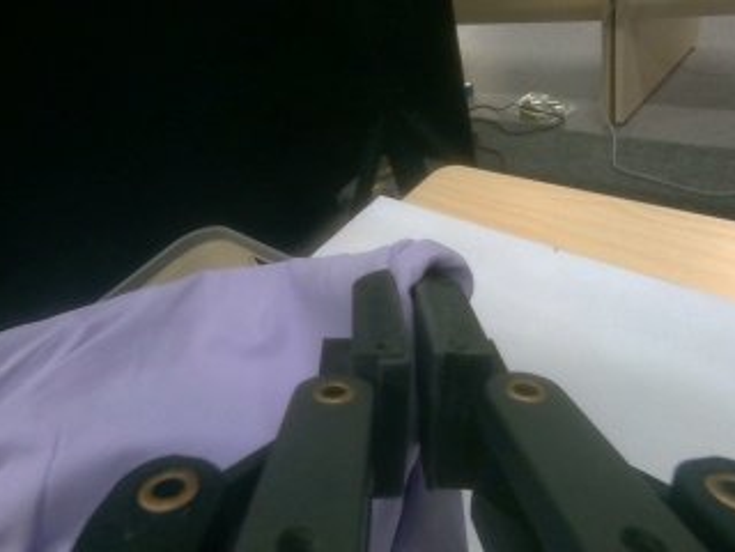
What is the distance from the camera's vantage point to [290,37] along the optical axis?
3.730ft

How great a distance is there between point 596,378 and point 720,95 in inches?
67.85

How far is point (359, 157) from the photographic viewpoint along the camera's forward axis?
1.534m

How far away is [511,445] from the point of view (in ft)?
0.199

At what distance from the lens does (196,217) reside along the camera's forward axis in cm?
117.8

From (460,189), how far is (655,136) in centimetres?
132.1

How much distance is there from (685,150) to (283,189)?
3.799 ft

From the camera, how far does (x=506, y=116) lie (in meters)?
1.887

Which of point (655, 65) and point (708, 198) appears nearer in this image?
point (708, 198)

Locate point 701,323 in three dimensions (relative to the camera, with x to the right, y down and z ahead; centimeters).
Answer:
(20.7, 2.9, 31.2)

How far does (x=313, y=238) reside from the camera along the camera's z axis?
5.424 ft

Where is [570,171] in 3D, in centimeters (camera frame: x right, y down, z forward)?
(62.2, -32.0, 153.8)

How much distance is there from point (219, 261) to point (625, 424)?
0.315 meters

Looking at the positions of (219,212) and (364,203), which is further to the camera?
(364,203)

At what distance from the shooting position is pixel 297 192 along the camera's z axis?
4.603 ft

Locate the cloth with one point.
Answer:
[421,263]

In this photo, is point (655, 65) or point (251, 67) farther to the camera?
point (655, 65)

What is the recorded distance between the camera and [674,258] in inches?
14.85
